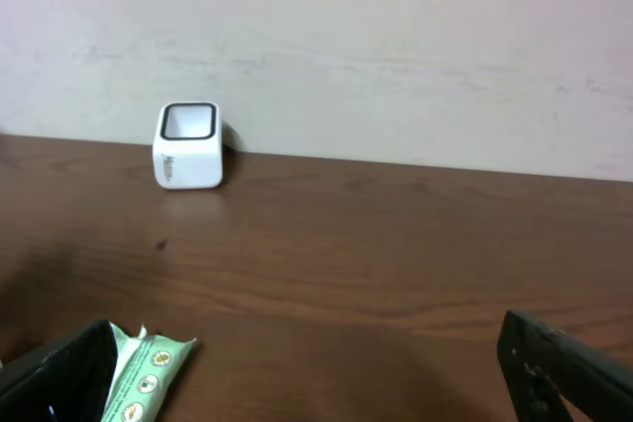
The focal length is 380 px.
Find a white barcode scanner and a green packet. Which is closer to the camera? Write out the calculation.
White barcode scanner: at (188, 144), depth ≈ 48.7 cm
Green packet: at (151, 358), depth ≈ 25.4 cm
Comparison: 25.4 < 48.7
Answer: green packet
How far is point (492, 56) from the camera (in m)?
0.516
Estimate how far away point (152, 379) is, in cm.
24.2
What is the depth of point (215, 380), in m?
0.270
